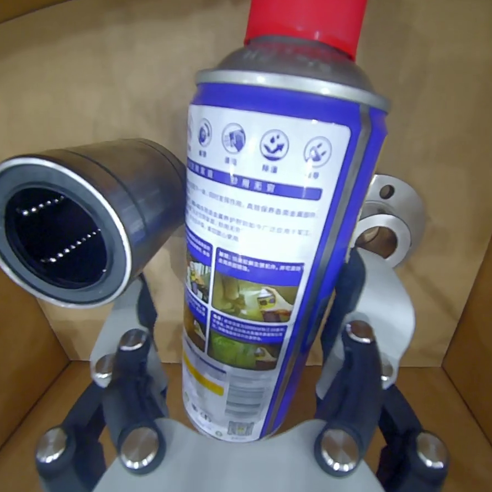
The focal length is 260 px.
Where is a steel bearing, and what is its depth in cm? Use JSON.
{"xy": [67, 228], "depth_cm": 9.4}
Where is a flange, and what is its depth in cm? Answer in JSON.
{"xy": [392, 218], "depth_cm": 11.8}
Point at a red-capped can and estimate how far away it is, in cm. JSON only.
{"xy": [265, 207], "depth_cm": 7.1}
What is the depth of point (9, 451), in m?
0.149
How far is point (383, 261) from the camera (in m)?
0.099
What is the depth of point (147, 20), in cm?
10.0
